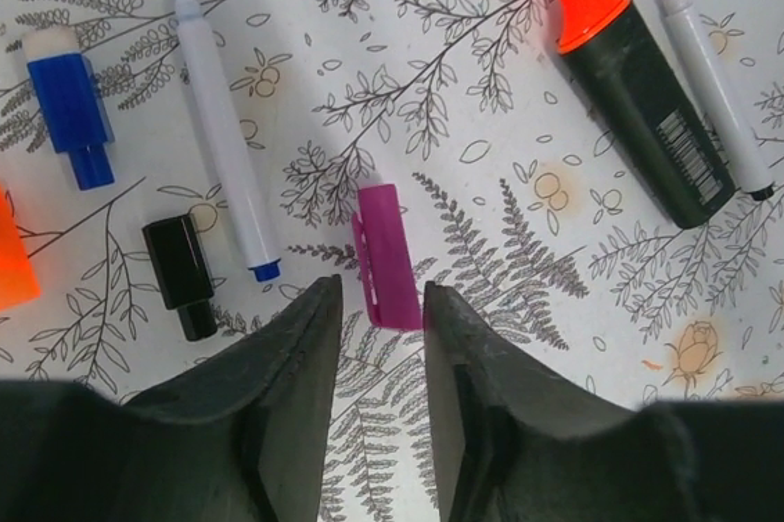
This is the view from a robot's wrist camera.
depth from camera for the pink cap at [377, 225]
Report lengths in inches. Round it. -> The depth is 7 inches.
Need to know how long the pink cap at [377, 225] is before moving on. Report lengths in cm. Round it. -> Roughly 4 centimetres.
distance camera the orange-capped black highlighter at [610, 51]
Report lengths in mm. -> Estimated at 174 millimetres.
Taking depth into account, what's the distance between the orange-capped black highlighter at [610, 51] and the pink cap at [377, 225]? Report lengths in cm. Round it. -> About 9 centimetres, straight-line.
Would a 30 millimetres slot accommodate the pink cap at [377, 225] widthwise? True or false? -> True.
